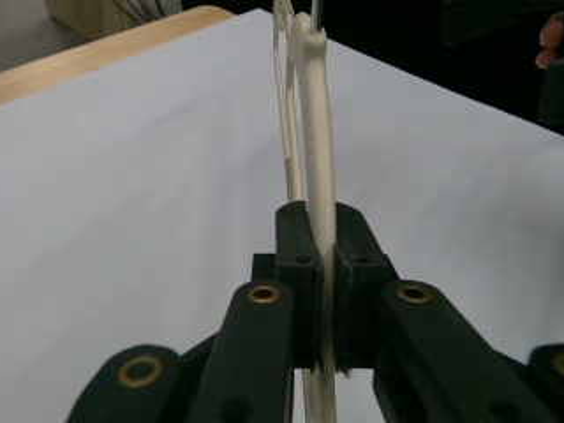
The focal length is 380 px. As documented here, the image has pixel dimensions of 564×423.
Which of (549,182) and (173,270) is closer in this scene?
(173,270)

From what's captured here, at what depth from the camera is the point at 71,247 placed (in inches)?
10.10

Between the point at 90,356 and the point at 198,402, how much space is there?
0.197 m

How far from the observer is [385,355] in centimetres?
7.6

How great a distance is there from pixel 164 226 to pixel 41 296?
89 mm

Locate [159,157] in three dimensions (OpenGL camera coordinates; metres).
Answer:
(-0.106, 0.046, -0.326)

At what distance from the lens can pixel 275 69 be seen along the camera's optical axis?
0.425m

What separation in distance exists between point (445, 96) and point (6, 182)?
447mm

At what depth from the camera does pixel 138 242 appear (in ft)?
0.871

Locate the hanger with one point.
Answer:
(319, 168)

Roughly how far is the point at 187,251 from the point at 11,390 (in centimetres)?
12.2

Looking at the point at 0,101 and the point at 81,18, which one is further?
the point at 81,18

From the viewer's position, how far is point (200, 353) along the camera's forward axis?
0.067 metres

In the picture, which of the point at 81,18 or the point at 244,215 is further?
the point at 81,18

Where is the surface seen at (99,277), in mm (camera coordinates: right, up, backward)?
(-118, -43, -244)

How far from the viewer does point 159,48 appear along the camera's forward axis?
1.474 feet

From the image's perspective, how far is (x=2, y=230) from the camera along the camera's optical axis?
260mm

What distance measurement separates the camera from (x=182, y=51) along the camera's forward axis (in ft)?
1.481
